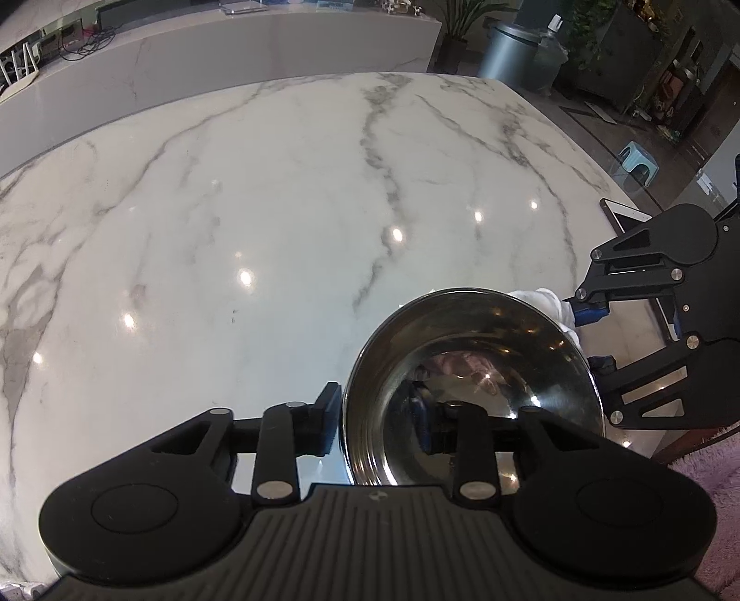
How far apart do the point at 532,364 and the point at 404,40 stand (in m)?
1.580

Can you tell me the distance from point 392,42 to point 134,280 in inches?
59.66

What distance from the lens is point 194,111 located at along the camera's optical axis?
311 millimetres

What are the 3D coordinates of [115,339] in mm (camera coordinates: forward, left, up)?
(178, 172, -20)

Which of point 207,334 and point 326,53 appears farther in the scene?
point 326,53

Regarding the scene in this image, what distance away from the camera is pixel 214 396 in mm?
180

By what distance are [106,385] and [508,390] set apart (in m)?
0.245

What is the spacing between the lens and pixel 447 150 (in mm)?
350

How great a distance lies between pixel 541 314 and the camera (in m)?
0.164

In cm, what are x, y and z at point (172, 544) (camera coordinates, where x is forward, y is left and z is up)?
(3.8, 3.2, -3.7)

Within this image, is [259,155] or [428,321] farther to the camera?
[259,155]

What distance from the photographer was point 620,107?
7.429 feet

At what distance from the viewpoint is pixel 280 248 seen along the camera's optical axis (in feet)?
0.786

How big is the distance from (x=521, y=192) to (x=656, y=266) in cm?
21.4

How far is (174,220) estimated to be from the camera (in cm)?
23.3

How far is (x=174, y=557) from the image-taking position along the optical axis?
0.035 meters

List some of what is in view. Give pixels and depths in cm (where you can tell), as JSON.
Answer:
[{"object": "raised marble ledge", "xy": [277, 41], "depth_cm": 97.3}, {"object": "small light-blue plastic stool", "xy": [640, 159], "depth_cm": 145.5}, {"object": "potted plant", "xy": [456, 33], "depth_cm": 131.6}, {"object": "white router", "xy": [16, 69]}, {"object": "grey cylindrical bin", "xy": [508, 50], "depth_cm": 129.4}]
